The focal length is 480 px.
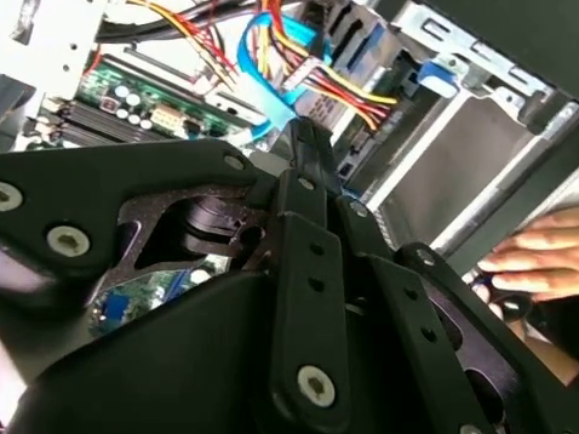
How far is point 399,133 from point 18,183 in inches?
7.34

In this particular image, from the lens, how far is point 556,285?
1.574ft

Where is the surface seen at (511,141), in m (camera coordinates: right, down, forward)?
(0.119, -0.041, 0.256)

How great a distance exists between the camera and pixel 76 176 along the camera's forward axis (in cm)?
8.2

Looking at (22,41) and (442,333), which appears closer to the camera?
(442,333)

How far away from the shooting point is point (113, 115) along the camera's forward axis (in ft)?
1.141

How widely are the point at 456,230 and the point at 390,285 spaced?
173 millimetres

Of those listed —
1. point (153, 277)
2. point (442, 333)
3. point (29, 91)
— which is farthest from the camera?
point (153, 277)

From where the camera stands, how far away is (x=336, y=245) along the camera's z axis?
0.326 ft

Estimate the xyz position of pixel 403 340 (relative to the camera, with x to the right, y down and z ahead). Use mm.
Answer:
(20, 21, 85)

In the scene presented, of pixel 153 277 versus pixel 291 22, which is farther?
pixel 153 277

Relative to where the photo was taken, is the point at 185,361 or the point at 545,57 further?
the point at 545,57

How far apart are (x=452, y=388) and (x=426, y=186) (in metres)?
0.256

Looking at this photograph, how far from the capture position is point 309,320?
0.076 meters

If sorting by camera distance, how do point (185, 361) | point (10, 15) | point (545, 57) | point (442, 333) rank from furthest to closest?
1. point (545, 57)
2. point (10, 15)
3. point (442, 333)
4. point (185, 361)

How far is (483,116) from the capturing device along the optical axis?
0.288 meters

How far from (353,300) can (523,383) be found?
0.119 ft

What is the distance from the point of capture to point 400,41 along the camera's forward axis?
0.215 m

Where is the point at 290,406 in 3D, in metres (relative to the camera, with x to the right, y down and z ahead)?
(0.000, 0.024, 0.062)

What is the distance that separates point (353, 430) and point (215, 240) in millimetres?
56

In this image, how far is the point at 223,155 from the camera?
11.4 centimetres

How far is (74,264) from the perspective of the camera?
6.7 centimetres

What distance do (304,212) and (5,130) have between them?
34.0 centimetres
